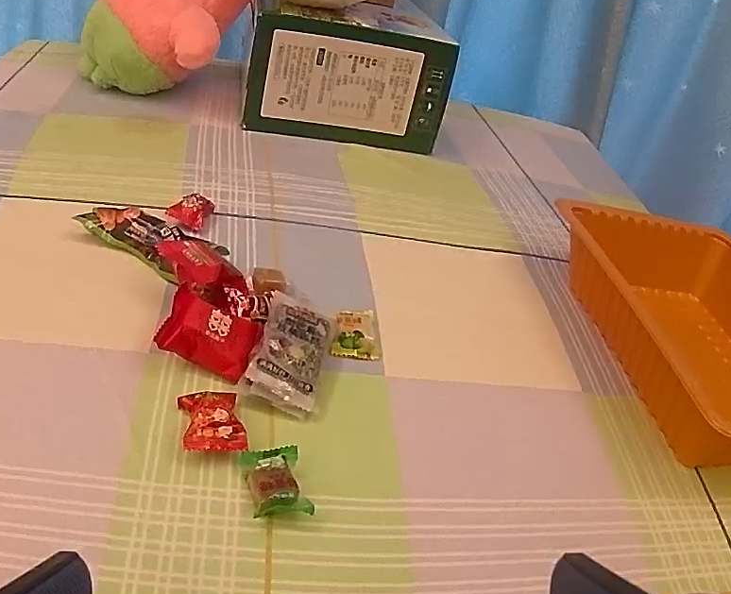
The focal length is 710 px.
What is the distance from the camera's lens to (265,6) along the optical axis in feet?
2.203

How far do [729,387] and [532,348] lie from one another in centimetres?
19.1

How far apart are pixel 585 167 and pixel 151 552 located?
73.4 cm

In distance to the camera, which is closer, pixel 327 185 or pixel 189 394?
pixel 189 394

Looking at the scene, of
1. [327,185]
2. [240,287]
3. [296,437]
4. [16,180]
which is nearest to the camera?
[296,437]

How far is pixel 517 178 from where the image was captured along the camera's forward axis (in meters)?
0.766

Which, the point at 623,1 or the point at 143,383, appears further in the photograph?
the point at 623,1

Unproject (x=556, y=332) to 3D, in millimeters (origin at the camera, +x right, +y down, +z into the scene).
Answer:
(149, 26, 541)

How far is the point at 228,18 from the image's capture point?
0.754 metres

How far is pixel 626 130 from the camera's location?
3.442ft

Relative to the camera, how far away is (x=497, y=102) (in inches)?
42.40

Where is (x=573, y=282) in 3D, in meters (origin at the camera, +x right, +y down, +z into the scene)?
(0.179, -0.015, 0.593)

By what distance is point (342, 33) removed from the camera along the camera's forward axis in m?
0.667

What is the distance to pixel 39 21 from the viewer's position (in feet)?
3.463

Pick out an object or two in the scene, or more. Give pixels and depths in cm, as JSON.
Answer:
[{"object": "green-wrapped candy", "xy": [277, 483], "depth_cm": 34.0}, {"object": "snacks", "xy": [237, 330], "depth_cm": 41.6}, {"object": "green box", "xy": [350, 79], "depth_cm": 69.4}, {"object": "small red candy", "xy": [213, 424], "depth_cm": 36.0}]

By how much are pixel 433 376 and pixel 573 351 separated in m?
0.130

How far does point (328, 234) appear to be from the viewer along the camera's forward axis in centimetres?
57.4

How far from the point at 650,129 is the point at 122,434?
38.31 inches
